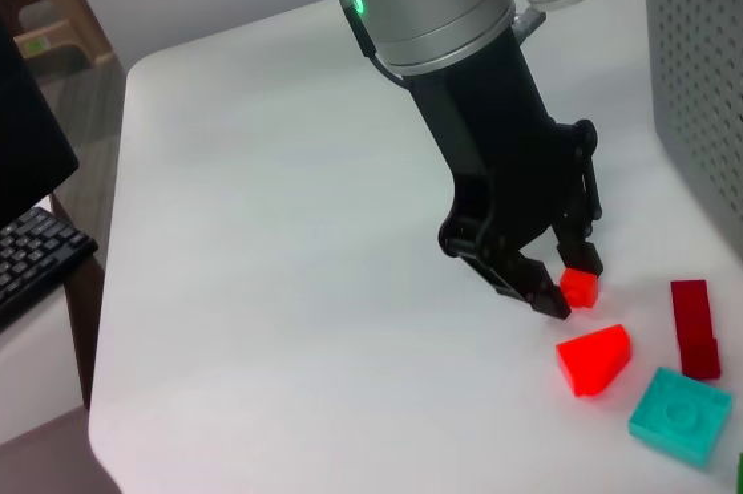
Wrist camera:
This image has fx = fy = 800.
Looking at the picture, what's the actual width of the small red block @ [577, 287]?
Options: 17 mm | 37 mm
17 mm
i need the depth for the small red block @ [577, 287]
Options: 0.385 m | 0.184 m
0.385 m
